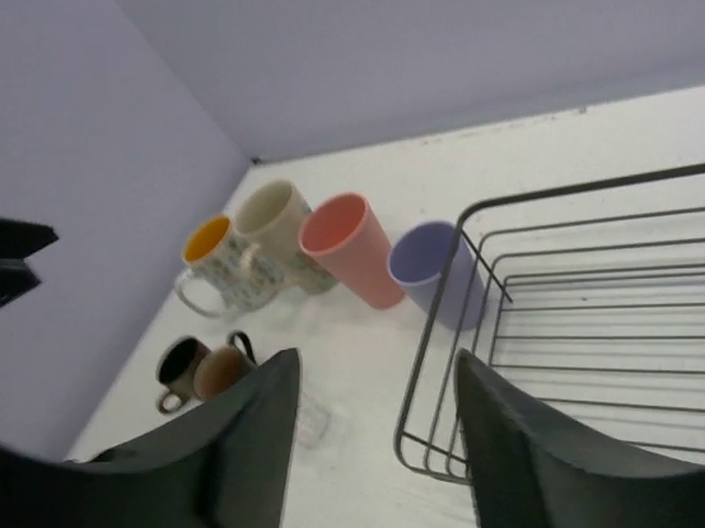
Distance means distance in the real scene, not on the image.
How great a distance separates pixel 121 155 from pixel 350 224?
0.509m

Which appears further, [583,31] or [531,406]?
[583,31]

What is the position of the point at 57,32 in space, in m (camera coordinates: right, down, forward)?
(-0.454, -0.357, 0.807)

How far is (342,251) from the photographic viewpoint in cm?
51.1

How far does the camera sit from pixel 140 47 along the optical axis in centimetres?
90.7

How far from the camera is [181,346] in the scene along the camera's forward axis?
624 millimetres

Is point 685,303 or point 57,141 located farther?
point 57,141

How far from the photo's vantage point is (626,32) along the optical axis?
568mm

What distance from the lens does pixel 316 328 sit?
0.642 meters

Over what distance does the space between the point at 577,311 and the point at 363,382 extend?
23.5 centimetres

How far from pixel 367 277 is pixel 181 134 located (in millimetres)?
595

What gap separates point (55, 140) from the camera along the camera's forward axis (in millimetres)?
798

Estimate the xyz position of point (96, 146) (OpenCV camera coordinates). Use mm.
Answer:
(-419, -191, 846)

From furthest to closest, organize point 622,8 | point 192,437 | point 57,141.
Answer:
point 57,141, point 622,8, point 192,437

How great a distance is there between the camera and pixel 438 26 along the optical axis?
0.657m

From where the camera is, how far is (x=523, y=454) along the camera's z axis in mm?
73

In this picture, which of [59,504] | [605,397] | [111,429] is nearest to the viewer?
[59,504]

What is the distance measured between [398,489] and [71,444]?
606mm

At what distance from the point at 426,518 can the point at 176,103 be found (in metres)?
0.845

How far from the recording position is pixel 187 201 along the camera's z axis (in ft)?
3.193

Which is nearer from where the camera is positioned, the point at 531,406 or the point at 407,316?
the point at 531,406

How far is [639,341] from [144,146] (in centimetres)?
83.6

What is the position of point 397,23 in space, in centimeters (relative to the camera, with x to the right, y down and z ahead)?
(6.1, -32.1, 67.8)
